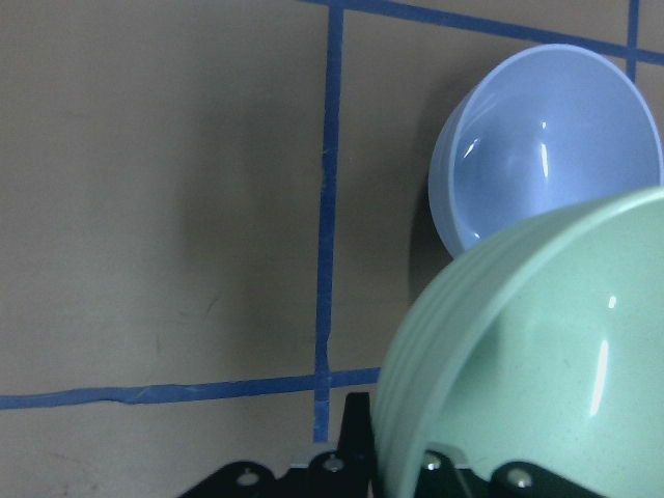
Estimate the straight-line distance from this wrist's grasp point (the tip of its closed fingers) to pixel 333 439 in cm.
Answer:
17.0

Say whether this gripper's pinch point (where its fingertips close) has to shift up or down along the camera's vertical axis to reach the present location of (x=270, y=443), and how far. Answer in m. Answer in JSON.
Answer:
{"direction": "down", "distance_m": 0.064}

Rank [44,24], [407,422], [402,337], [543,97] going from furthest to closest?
[543,97]
[44,24]
[402,337]
[407,422]

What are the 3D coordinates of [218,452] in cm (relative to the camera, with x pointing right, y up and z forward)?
(-7.1, -12.4, 29.4)

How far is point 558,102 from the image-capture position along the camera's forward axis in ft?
1.014

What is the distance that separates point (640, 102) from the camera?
0.939ft

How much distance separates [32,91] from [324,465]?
251 mm

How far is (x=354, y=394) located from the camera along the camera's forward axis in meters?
0.155

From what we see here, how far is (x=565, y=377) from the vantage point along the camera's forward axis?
0.173 m

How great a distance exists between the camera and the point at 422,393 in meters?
0.111

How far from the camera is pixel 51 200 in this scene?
26.0 cm

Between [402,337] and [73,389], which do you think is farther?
[73,389]

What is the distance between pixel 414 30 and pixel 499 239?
227mm

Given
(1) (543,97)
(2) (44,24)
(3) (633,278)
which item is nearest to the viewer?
(3) (633,278)

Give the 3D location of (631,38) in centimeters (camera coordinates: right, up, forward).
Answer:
(23.1, 16.5, 37.2)

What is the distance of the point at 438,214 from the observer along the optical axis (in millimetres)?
276

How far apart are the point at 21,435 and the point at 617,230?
303mm

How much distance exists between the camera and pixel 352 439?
0.417 feet

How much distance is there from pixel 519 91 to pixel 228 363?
24.8 centimetres

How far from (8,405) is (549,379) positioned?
0.271m

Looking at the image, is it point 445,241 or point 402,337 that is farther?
point 445,241

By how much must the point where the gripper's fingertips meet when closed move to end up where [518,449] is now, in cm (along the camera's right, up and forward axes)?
(5.3, -1.4, 1.2)

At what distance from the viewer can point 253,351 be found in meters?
0.298

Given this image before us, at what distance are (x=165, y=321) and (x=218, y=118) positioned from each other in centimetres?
12.3

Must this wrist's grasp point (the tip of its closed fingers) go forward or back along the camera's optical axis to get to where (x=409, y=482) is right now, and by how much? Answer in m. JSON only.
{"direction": "back", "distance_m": 0.054}

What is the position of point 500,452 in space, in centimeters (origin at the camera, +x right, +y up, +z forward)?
(5.9, -7.2, 17.1)
